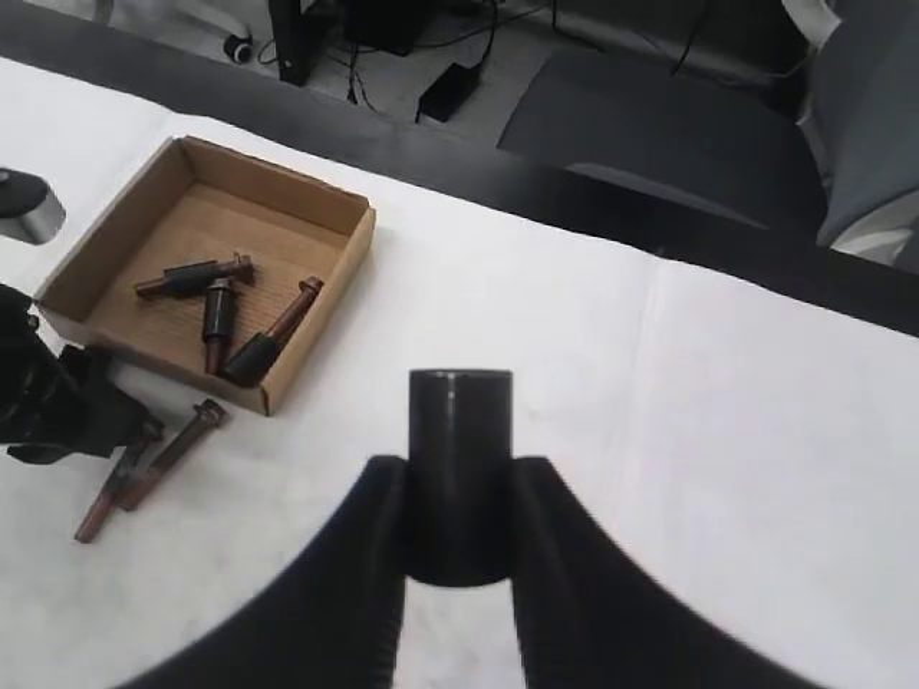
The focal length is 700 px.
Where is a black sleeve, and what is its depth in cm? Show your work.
Position in the image: (460, 416)
Edges: (457, 369), (457, 586)
Span in the image = 586 − 369 = 217 px
Real span ≈ 3.4 cm
Depth = focal length × real span ÷ span in the image = 700 × 3.4 ÷ 217 = 11.0 cm
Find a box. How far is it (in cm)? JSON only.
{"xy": [320, 319], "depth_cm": 45.4}
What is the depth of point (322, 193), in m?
0.49
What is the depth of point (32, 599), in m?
0.37
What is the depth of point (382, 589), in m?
0.09
